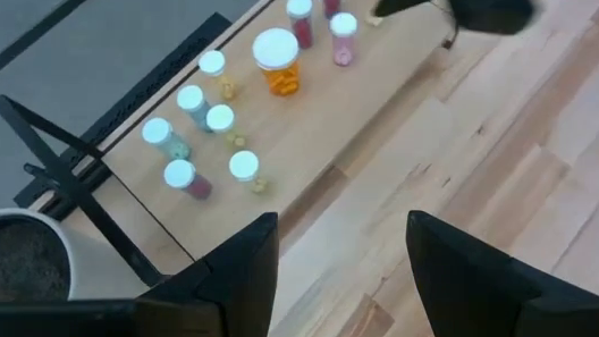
Estimate the sideways and vertical offset of the larger orange bottle near (x=280, y=64) from the gripper's line of sight. A rough figure will do.
4 cm left / 3 cm up.
How far forward along the tool axis does the larger orange bottle near (x=280, y=64) sit relative to the gripper's fingertips? A rough figure will do.
27 cm.
